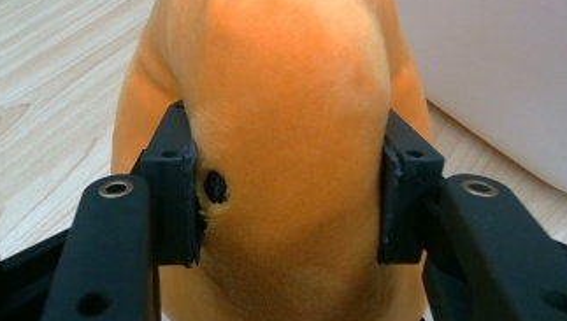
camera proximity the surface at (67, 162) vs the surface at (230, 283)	The surface at (230, 283).
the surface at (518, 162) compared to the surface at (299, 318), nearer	The surface at (299, 318).
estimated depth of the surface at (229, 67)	75 mm.
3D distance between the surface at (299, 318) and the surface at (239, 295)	15 mm.
